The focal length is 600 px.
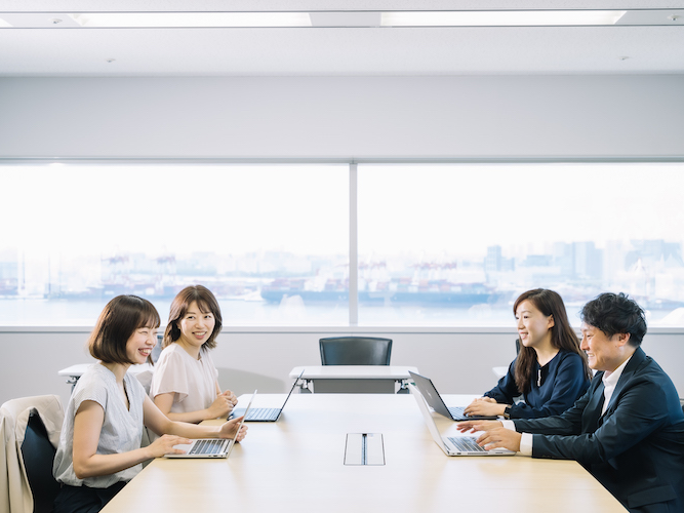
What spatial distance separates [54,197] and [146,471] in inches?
156

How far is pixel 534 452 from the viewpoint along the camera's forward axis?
2157 mm

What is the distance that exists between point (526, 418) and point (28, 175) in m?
4.62

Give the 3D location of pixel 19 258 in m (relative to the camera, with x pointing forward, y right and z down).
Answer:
(5.31, -2.80, 0.01)

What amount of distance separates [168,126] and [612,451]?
4.32 metres

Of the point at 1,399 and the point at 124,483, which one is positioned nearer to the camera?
the point at 124,483

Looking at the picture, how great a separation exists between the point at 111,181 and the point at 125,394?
3383mm

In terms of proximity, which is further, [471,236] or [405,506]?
[471,236]

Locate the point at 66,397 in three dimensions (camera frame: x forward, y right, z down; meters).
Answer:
(5.09, -2.30, 1.18)

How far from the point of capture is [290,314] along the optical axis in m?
5.30

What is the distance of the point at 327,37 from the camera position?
4.26 metres

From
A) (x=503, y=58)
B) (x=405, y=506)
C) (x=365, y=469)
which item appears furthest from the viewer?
(x=503, y=58)

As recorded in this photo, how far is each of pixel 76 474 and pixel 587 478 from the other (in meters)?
1.69

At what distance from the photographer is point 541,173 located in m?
5.21

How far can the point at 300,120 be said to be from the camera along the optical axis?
202 inches

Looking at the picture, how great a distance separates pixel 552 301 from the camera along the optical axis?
2.83 meters

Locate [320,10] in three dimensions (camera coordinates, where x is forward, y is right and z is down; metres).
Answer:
(3.35, -0.12, -1.36)

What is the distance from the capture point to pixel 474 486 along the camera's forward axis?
187 centimetres

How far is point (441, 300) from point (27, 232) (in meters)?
3.66

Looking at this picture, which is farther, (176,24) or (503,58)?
(503,58)

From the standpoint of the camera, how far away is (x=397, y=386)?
444 centimetres

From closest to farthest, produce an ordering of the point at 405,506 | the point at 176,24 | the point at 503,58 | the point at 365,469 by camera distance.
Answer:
1. the point at 405,506
2. the point at 365,469
3. the point at 176,24
4. the point at 503,58

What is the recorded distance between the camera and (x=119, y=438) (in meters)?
2.20
